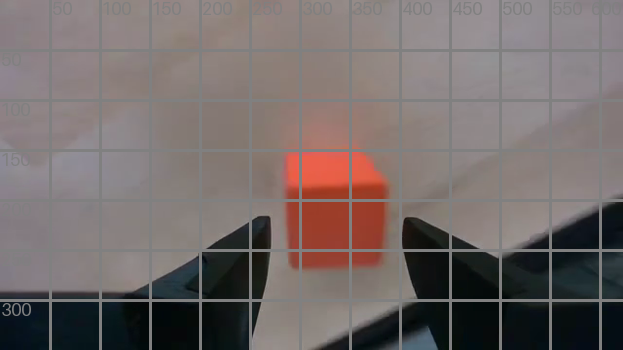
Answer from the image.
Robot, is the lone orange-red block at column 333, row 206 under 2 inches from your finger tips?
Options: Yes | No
Yes
